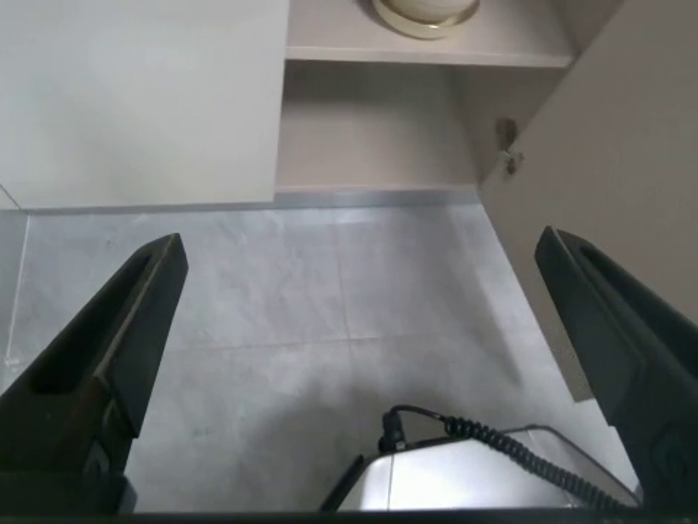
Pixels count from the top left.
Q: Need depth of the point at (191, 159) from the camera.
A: 24.9 inches.
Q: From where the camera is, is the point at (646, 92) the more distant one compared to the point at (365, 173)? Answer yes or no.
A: No.
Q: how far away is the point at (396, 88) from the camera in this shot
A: 35.4 inches.
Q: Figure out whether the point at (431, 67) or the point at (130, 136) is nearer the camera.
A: The point at (130, 136).
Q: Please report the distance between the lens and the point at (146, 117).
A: 21.6 inches.
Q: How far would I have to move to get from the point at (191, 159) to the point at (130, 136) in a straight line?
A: 3.3 inches.
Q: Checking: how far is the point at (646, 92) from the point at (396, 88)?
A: 17.8 inches.
